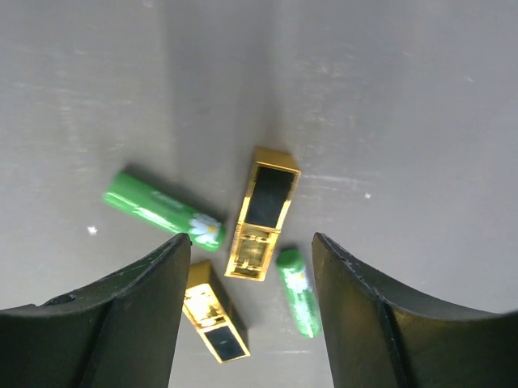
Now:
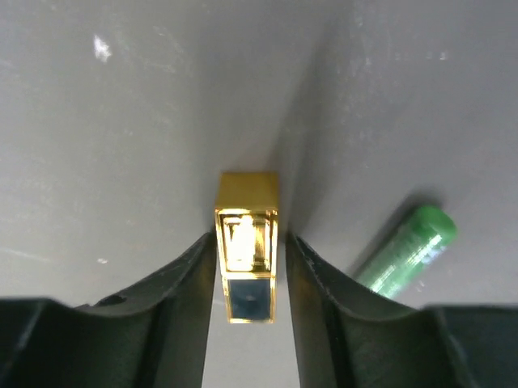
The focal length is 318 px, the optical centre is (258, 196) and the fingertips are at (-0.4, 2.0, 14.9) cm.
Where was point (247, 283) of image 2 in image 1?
[215, 332]
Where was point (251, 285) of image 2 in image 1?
[218, 333]
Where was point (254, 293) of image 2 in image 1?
[223, 338]
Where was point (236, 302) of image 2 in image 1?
[217, 348]
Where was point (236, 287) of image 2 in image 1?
[211, 337]
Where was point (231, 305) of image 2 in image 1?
[215, 351]
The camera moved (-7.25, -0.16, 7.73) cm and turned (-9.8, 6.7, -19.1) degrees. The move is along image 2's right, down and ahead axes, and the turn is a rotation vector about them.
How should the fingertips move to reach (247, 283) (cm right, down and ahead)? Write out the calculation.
Same point in image 1: (215, 332)
Lens distortion: small
Corrected for the turn = (215, 332) rotated by (9.8, -6.7, 19.1) degrees = (147, 249)
Parallax in x = 147 − 247 = -100 px
Pixels from centre = 147 − 258 = -111 px
Depth = (focal length × move right − pixels from centre × move ahead) / parallax = (318 × (-7.25) − (-111) × 7.73) / (-100) = (-2305.5 − (-858.03)) / (-100) = -1447.47 / (-100) = 14.5 cm
Right of the camera = (x − centre x) × depth / focal length = (247 − 258) × 14.5 / 318 = -0.5 cm
Down from the camera = (y − centre y) × depth / focal length = (283 − 196) × 14.5 / 318 = 4.0 cm
Offset = (right, down, depth) − fingertips = (-0.5, 4.0, 14.5) − (-0.4, 2.0, 14.9) = (-0.1, 2.0, -0.4) cm
Between the fingers? yes
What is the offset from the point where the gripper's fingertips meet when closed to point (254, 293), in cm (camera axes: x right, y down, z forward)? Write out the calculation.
Same point in image 1: (223, 338)
Lens distortion: small
Corrected for the turn = (223, 338) rotated by (9.8, -6.7, 19.1) degrees = (153, 256)
Parallax in x = 153 − 254 = -101 px
Pixels from centre = 153 − 258 = -105 px
Depth = (focal length × move right − pixels from centre × move ahead) / parallax = (318 × (-7.25) − (-105) × 7.73) / (-101) = (-2305.5 − (-811.65)) / (-101) = -1493.85 / (-101) = 14.8 cm
Right of the camera = (x − centre x) × depth / focal length = (254 − 258) × 14.8 / 318 = -0.2 cm
Down from the camera = (y − centre y) × depth / focal length = (293 − 196) × 14.8 / 318 = 4.5 cm
Offset = (right, down, depth) − fingertips = (-0.2, 4.5, 14.8) − (-0.4, 2.0, 14.9) = (0.2, 2.5, -0.1) cm
Between the fingers? maybe
